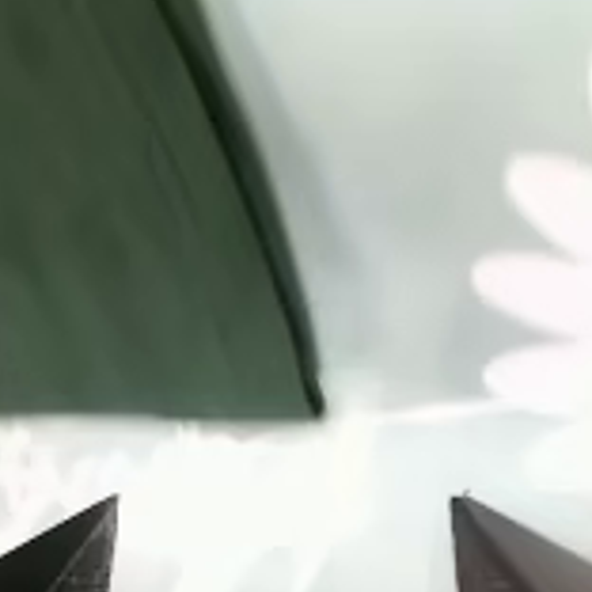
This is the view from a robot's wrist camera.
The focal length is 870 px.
Q: Need depth of the spot at pixel (123, 328) from the camera.
A: The depth at the spot at pixel (123, 328) is 23 cm.
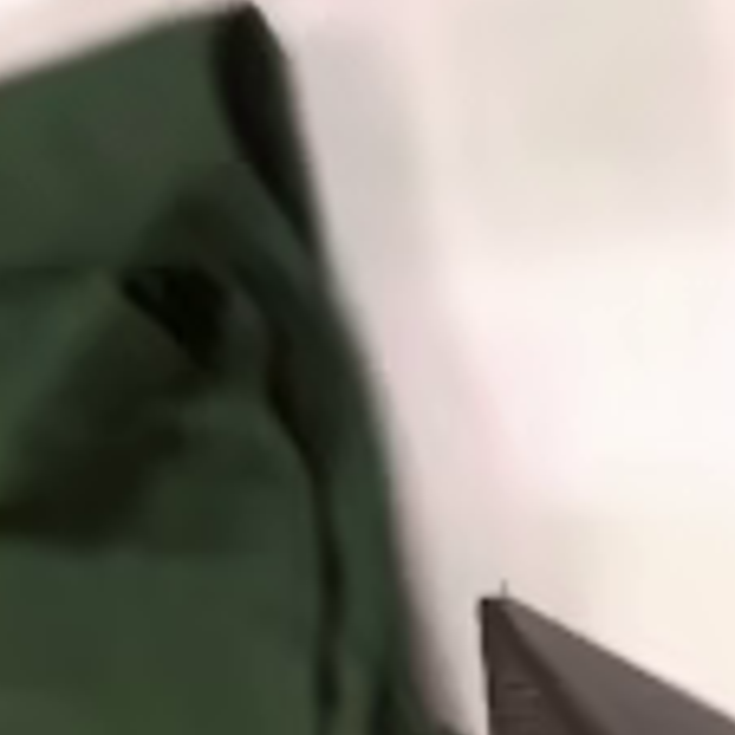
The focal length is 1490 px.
Q: Need depth of the spot at pixel (465, 211) from the camera.
A: The depth at the spot at pixel (465, 211) is 24 cm.
